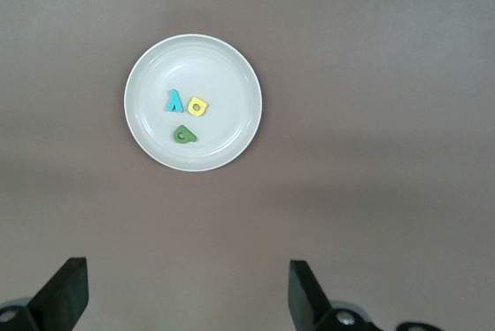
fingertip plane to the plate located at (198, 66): 353 millimetres
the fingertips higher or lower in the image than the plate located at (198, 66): lower
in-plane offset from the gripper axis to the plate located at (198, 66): left: 8 millimetres / up: 131 millimetres
